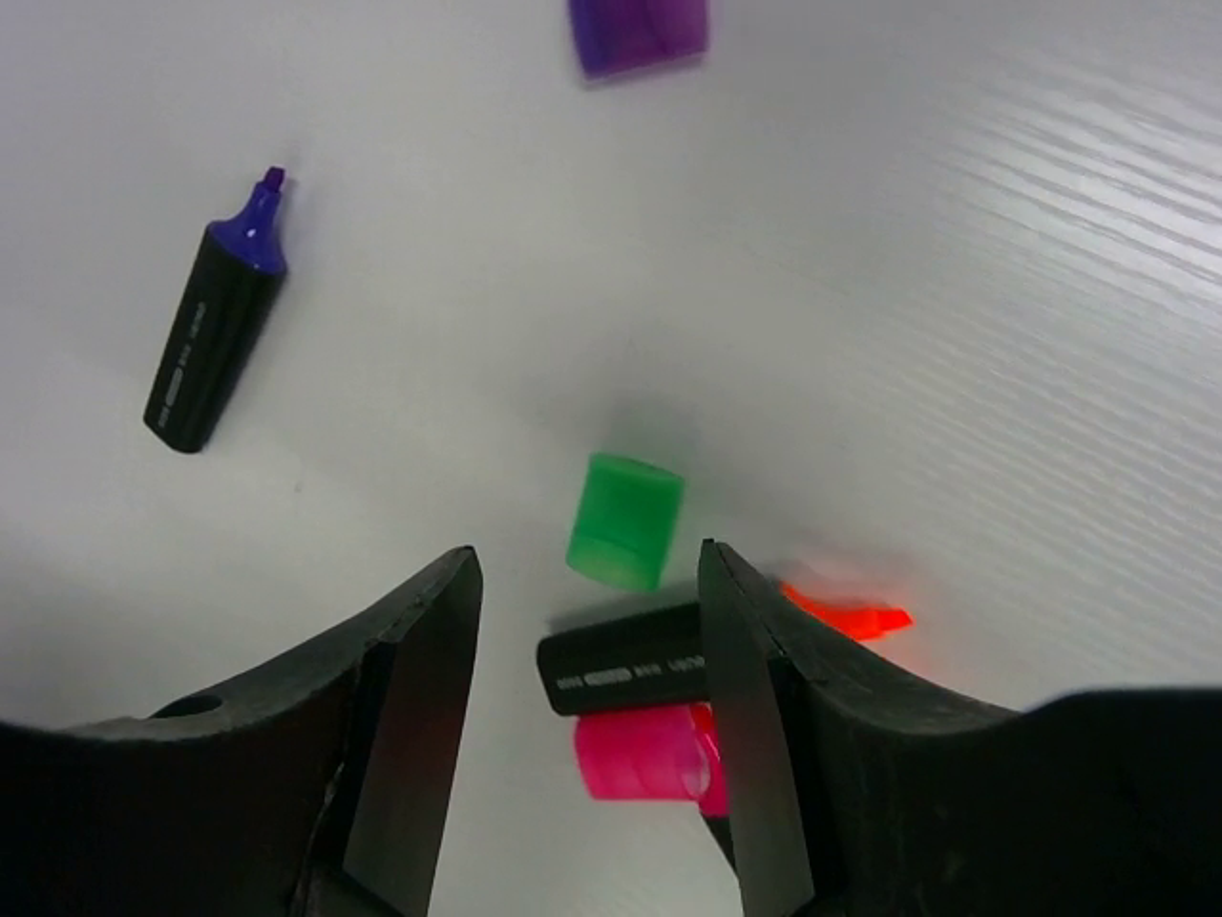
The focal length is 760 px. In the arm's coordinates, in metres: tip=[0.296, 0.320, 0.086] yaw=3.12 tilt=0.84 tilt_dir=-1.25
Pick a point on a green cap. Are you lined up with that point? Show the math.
Green cap: at (631, 497)
Spot straight below the gripper: (658, 523)
Error right in the picture ≈ -0.008 m
Error up in the picture ≈ 0.006 m
Picture right, in the arm's axes = (cos(yaw), sin(yaw)) = (cos(3.12), sin(3.12)) = (-1.000, 0.022)
Picture up, in the arm's axes = (-sin(yaw), cos(yaw)) = (-0.022, -1.000)
Move = error right * picture right + error up * picture up = -0.008 * (-1.000, 0.022) + 0.006 * (-0.022, -1.000) = (0.008, -0.006) m
Goal = tip + move = (0.296, 0.320) + (0.008, -0.006) = (0.304, 0.314) m
Distance to move = sqrt(0.008^2 + (-0.006)^2) = 0.010 m
Lined up (within 0.02 m)? 0.010 < 0.02, so yes
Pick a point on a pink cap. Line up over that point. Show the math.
Pink cap: at (655, 753)
Spot straight below the gripper: (658, 523)
Error right in the picture ≈ -0.003 m
Error up in the picture ≈ -0.063 m
Picture right, in the arm's axes = (cos(yaw), sin(yaw)) = (cos(3.12), sin(3.12)) = (-1.000, 0.022)
Picture up, in the arm's axes = (-sin(yaw), cos(yaw)) = (-0.022, -1.000)
Move = error right * picture right + error up * picture up = -0.003 * (-1.000, 0.022) + (-0.063) * (-0.022, -1.000) = (0.004, 0.063) m
Goal = tip + move = (0.296, 0.320) + (0.004, 0.063) = (0.300, 0.383) m
Distance to move = sqrt(0.004^2 + 0.063^2) = 0.063 m
Lined up already (within 0.02 m)? 0.063 >= 0.02, so no
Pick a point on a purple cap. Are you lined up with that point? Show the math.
Purple cap: at (621, 37)
Spot straight below the gripper: (658, 523)
Error right in the picture ≈ -0.005 m
Error up in the picture ≈ 0.115 m
Picture right, in the arm's axes = (cos(yaw), sin(yaw)) = (cos(3.12), sin(3.12)) = (-1.000, 0.022)
Picture up, in the arm's axes = (-sin(yaw), cos(yaw)) = (-0.022, -1.000)
Move = error right * picture right + error up * picture up = -0.005 * (-1.000, 0.022) + 0.115 * (-0.022, -1.000) = (0.002, -0.115) m
Goal = tip + move = (0.296, 0.320) + (0.002, -0.115) = (0.298, 0.205) m
Distance to move = sqrt(0.002^2 + (-0.115)^2) = 0.115 m
Lined up (within 0.02 m)? 0.115 >= 0.02, so no
